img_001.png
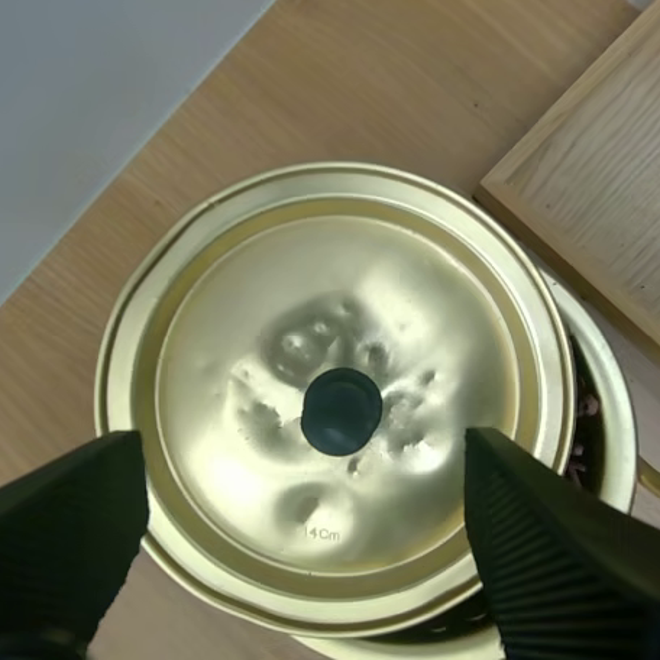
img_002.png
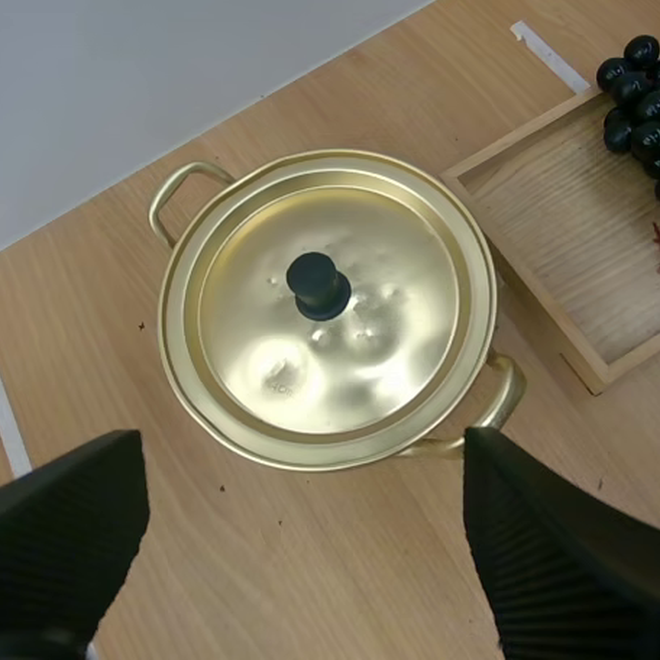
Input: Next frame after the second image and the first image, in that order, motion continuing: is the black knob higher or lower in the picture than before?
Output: lower
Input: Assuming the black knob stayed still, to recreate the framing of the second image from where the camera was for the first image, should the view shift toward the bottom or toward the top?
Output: toward the bottom
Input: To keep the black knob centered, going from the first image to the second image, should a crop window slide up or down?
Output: up
